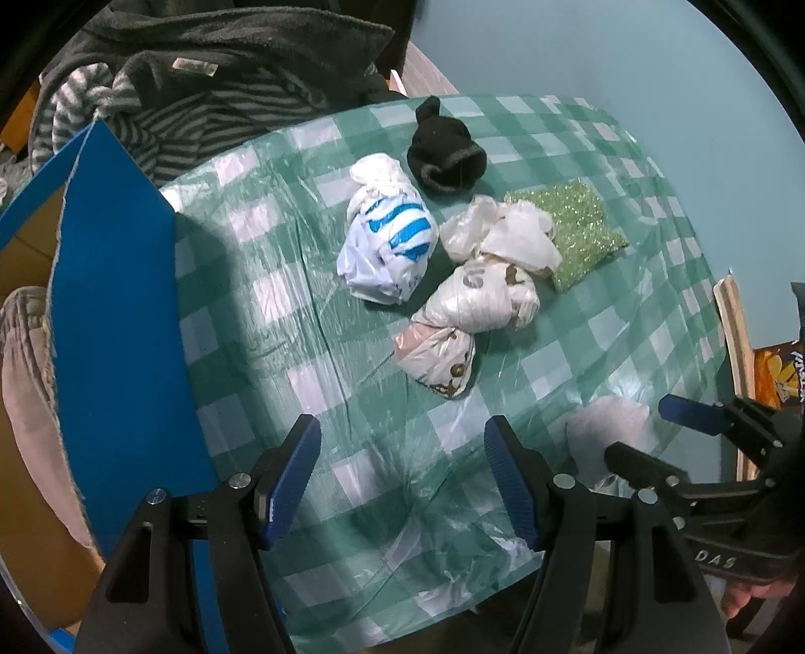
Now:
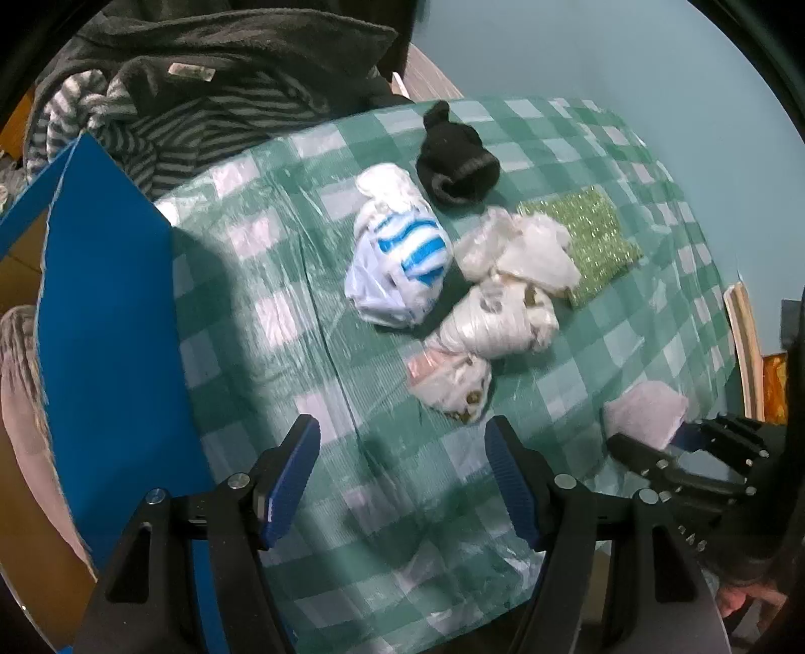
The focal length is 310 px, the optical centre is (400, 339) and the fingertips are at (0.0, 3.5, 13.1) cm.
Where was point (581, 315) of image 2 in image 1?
[565, 298]
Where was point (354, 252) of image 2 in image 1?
[347, 235]
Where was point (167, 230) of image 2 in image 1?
[171, 215]
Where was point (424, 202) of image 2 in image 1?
[413, 188]
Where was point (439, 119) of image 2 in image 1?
[430, 113]
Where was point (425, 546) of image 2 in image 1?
[412, 520]
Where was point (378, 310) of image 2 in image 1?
[367, 286]
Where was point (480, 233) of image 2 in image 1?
[464, 216]
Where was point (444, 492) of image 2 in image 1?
[430, 466]
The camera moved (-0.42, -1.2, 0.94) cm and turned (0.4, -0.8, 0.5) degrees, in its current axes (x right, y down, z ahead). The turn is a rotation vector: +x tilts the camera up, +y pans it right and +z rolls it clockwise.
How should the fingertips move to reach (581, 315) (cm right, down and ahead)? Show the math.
Same point in image 1: (565, 298)
Lens distortion: too large to triangulate
Depth by eye ≈ 19.2 cm
Right of the camera ≈ 12.8 cm
Down from the camera ≈ -1.7 cm
Offset = (right, down, depth) - fingertips = (12.8, -1.7, 19.2) - (0.0, 3.5, 13.1) = (12.8, -5.2, 6.1) cm
Would the fingertips close on that exact spot? no
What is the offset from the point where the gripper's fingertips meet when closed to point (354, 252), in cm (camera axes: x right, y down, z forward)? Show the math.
Same point in image 1: (347, 235)
Lens distortion: too large to triangulate
Depth by eye ≈ 15.5 cm
Right of the camera ≈ -2.4 cm
Down from the camera ≈ -4.5 cm
Offset = (right, down, depth) - fingertips = (-2.4, -4.5, 15.5) - (0.0, 3.5, 13.1) = (-2.4, -8.0, 2.4) cm
Would the fingertips close on that exact spot? no
